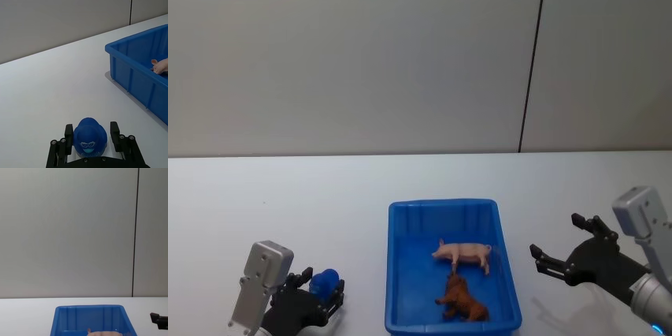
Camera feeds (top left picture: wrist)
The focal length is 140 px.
Say the depth of the spot at pixel [83, 162].
[1] 24.1 cm [2] 12.1 cm
[2] 12.1 cm

Report the depth value at the blue doll at [89, 136].
[1] 15.1 cm [2] 25.2 cm
[1] 15.1 cm

Quick one: the spot at pixel [58, 53] nearer the lens than the spot at pixel [109, 141]?
[1] No [2] Yes
[1] No

Please tell me the depth of the spot at pixel [139, 151] as seen from the camera.
[1] 8.9 cm [2] 14.3 cm
[2] 14.3 cm

Depth-wise, the spot at pixel [84, 103] or the spot at pixel [83, 7]: which comes first?
[1] the spot at pixel [84, 103] [2] the spot at pixel [83, 7]
[1] the spot at pixel [84, 103]

What distance is the spot at pixel [63, 31] from the camera at?
[1] 196.9 cm [2] 92.5 cm [3] 43.4 cm [4] 20.4 cm
[3] 43.4 cm

